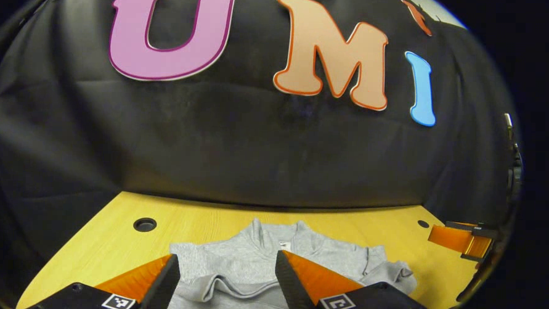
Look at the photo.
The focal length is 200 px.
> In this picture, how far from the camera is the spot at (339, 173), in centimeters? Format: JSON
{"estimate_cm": 47}
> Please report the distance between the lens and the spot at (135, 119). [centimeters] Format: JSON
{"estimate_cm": 34}
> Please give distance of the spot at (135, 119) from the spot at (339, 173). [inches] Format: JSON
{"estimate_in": 19}
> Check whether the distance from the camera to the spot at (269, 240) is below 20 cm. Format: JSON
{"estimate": false}
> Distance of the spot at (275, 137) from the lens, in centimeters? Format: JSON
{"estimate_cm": 41}
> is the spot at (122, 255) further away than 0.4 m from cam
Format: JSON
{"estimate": false}
